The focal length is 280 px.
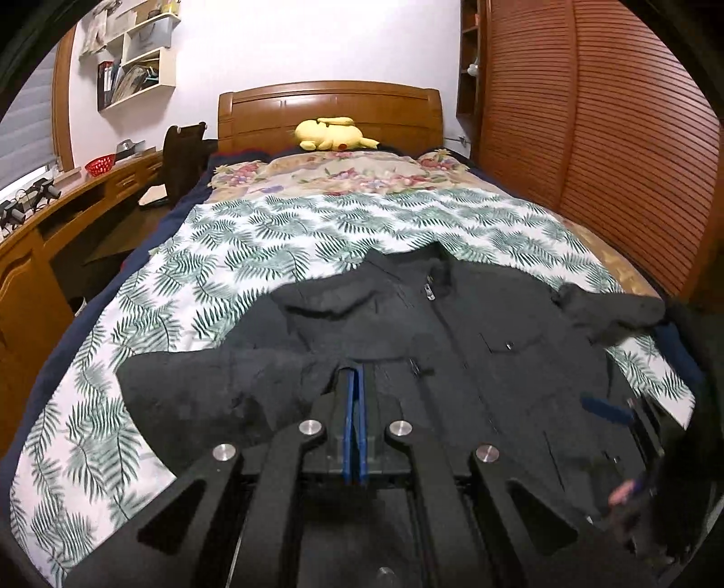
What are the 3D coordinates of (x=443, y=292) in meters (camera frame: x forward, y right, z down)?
(0.453, 0.141, -0.014)

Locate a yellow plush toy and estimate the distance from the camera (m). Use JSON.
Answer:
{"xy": [335, 134], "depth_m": 1.324}

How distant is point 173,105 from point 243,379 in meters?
2.059

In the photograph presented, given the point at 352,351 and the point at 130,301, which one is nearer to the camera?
the point at 352,351

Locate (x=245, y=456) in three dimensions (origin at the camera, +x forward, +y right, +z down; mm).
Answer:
(66, -33, 45)

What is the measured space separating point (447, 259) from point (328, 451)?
0.475m

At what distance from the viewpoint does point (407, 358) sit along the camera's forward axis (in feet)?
1.137

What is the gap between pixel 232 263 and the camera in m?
0.523

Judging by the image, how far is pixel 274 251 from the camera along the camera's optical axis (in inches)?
22.25

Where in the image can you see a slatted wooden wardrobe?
[611,136]

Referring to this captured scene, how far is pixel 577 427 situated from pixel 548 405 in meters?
0.051

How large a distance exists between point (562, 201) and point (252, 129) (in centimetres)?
168.0

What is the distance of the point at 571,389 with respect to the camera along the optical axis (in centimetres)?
27.4

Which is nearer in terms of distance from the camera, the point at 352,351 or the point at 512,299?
the point at 352,351

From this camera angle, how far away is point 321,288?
42.7 centimetres

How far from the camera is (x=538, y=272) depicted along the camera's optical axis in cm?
52.2

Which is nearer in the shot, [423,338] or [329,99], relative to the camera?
[423,338]

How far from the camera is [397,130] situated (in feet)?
4.949

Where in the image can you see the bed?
[98,422]

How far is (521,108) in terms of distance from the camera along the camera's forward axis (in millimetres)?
933
